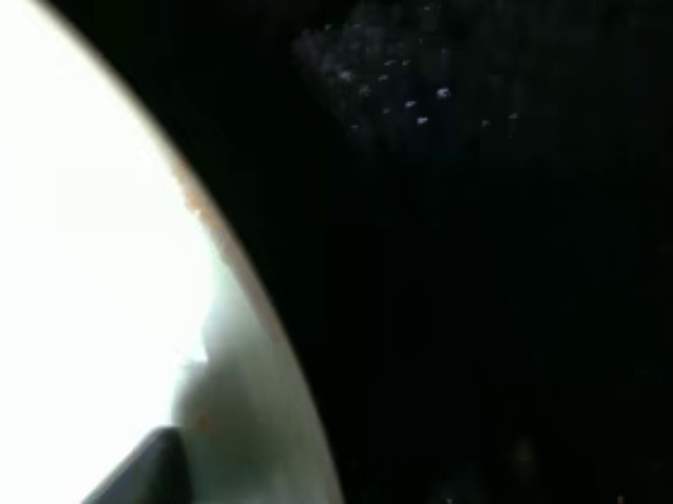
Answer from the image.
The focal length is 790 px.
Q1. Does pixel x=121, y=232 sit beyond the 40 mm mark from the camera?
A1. yes

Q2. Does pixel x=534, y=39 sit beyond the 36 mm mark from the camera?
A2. yes

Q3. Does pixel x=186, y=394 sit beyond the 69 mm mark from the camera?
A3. yes

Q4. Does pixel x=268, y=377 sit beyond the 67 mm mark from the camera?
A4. yes

